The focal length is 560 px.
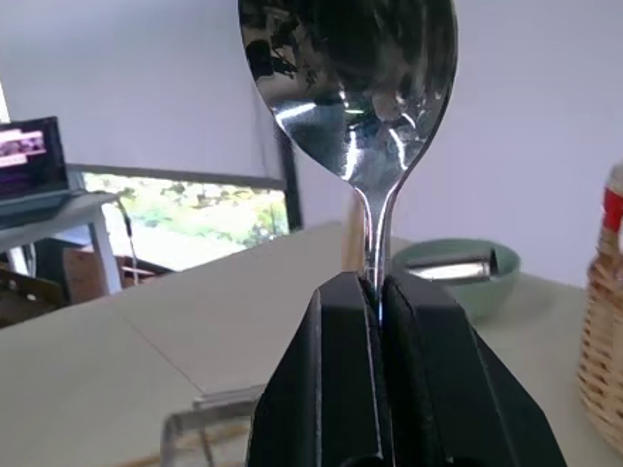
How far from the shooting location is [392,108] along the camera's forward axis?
111 millimetres

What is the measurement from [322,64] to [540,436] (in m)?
0.079

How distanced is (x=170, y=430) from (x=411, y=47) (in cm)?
19.7

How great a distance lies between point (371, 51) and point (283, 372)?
0.066m

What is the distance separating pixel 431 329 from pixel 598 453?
1.176 ft

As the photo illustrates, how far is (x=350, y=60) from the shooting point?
111 mm

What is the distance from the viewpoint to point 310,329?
7.9cm

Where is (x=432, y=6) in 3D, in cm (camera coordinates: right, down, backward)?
(2.2, -4.1, -10.4)

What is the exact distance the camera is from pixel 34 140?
4.432 ft

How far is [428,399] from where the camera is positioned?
63mm

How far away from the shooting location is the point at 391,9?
0.106 m

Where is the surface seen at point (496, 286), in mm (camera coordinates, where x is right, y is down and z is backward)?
(180, 52, -551)

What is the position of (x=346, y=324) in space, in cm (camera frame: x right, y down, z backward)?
(0.5, 1.3, -7.8)

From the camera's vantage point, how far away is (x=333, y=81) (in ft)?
0.370

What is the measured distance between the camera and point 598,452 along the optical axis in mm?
363

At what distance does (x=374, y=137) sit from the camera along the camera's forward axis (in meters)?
0.113
